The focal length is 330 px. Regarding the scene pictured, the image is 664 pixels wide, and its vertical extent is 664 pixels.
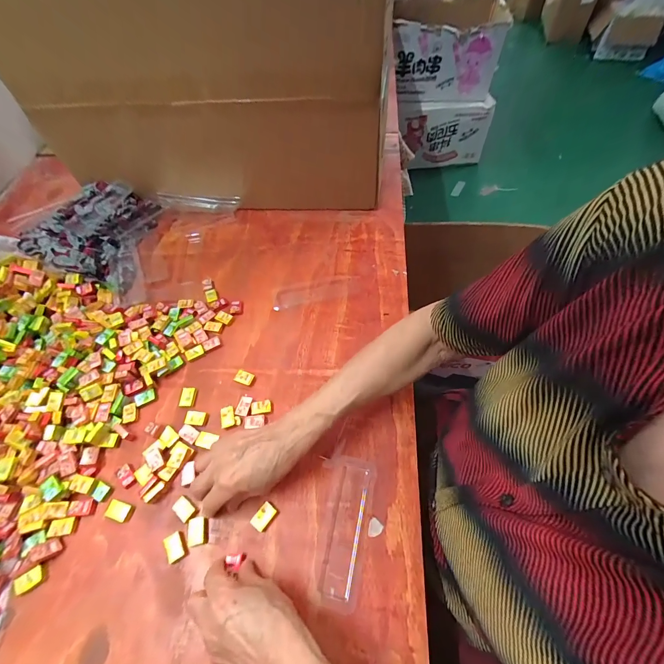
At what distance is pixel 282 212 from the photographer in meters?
0.663

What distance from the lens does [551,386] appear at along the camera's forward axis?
0.235 metres

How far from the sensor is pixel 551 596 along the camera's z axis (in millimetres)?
204

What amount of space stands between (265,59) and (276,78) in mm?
48

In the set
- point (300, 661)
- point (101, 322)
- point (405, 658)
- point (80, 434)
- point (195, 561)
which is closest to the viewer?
point (300, 661)

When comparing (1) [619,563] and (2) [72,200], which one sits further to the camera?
(2) [72,200]

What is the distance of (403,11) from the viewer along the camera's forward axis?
62.99 inches

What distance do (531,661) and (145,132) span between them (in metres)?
0.760

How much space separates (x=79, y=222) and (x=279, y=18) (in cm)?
47.5

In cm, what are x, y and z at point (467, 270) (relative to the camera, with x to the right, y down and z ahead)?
(44.6, -20.2, 108.0)

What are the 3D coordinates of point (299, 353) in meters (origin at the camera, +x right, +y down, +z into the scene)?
(-0.047, 0.031, 0.478)

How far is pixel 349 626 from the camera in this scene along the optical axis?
0.305 m

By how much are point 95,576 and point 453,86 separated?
7.581 ft

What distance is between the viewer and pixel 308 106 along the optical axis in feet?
1.560

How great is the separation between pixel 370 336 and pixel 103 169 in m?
0.574

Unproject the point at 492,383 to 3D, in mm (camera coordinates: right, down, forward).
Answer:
(149, 48, 304)

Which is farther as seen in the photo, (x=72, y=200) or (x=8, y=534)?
(x=72, y=200)

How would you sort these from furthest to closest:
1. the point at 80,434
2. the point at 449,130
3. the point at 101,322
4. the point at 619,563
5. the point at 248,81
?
1. the point at 449,130
2. the point at 248,81
3. the point at 101,322
4. the point at 80,434
5. the point at 619,563

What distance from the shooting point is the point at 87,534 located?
365 millimetres

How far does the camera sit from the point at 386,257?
1.901ft

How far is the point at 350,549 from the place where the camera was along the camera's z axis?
0.339 metres

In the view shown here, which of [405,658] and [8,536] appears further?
[8,536]

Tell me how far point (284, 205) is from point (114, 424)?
1.585 ft
